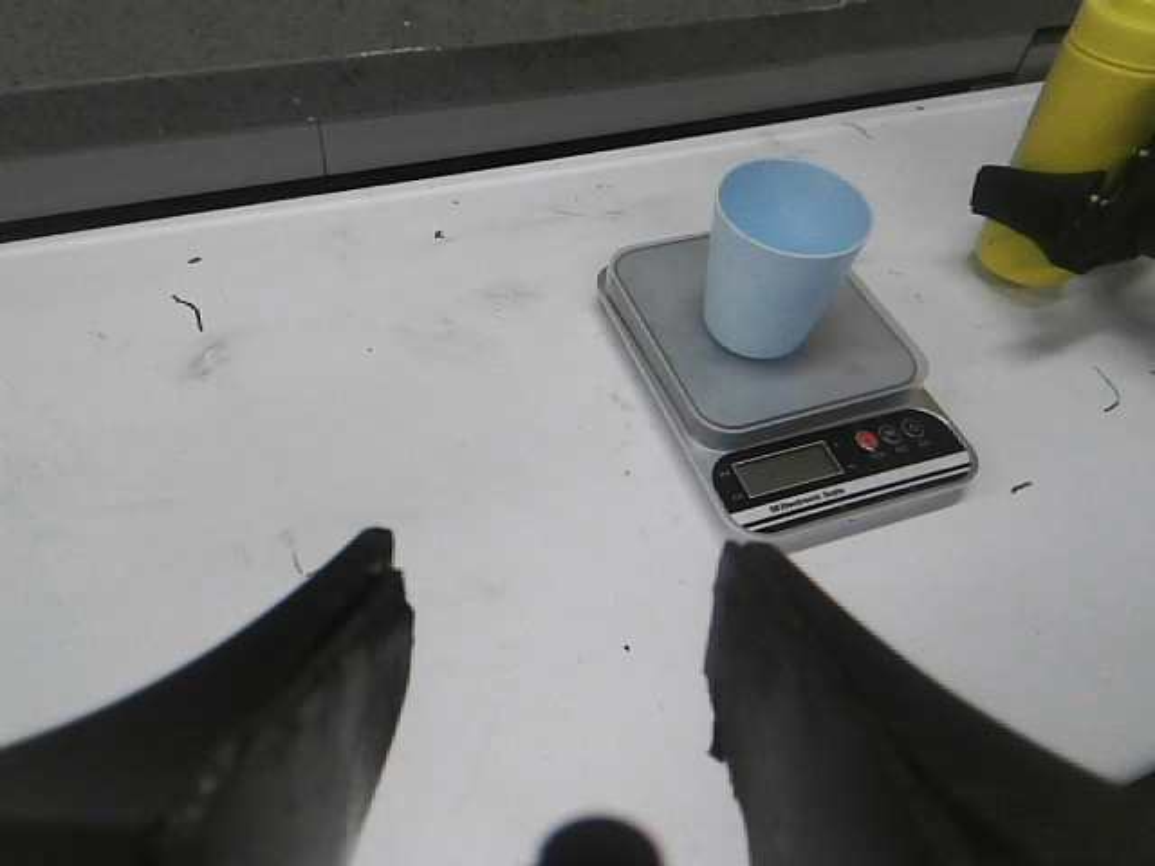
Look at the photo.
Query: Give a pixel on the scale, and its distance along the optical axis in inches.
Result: (794, 386), 18.2 inches
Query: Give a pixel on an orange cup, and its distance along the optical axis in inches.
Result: I don't see an orange cup.
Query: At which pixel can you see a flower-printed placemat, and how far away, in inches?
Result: I can't tell, because I don't see any flower-printed placemat.
